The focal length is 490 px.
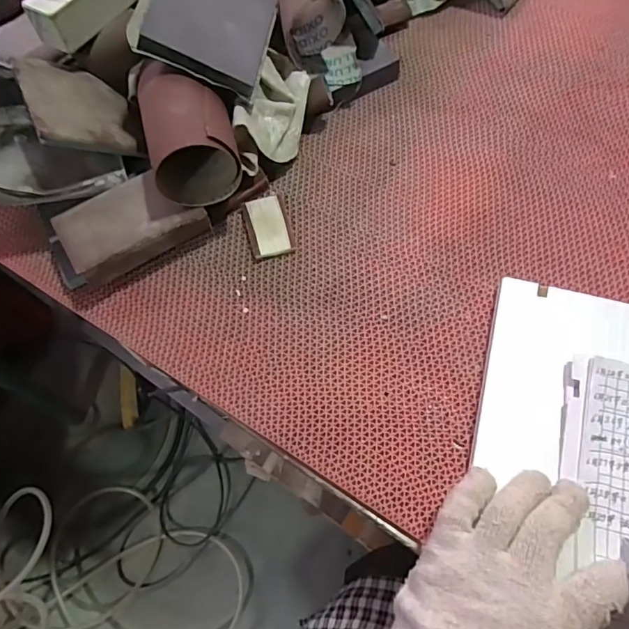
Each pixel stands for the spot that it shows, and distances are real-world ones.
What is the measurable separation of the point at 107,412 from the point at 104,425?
2.8cm

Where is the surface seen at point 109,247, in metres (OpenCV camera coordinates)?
(-0.168, -0.055, 0.402)

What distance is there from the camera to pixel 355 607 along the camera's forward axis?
0.428 m

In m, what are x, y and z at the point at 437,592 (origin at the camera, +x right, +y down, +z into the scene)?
(0.073, 0.164, 0.291)

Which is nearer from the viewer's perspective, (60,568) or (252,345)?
(252,345)

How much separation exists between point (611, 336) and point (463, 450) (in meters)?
0.145

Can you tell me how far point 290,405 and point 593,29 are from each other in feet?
1.733

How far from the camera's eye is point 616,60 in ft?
1.699

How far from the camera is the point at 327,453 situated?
0.365 metres

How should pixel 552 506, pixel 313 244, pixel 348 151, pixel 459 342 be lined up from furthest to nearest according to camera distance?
pixel 348 151 → pixel 313 244 → pixel 459 342 → pixel 552 506

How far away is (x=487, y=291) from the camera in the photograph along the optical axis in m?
0.416

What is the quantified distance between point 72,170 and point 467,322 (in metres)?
0.383

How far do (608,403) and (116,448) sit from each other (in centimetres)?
96.6

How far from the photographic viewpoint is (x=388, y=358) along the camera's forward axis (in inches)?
15.51

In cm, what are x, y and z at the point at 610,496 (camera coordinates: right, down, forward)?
(19.5, 12.0, 32.6)

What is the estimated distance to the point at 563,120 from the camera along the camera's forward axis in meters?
0.489

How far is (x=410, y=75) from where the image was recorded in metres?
0.527

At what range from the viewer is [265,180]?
0.458 meters

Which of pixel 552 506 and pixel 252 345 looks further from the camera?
pixel 252 345

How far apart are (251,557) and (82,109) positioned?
2.906 ft

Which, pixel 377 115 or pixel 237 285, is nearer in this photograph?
pixel 237 285

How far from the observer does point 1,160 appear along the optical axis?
1.427ft

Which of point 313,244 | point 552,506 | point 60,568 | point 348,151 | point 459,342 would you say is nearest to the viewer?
point 552,506
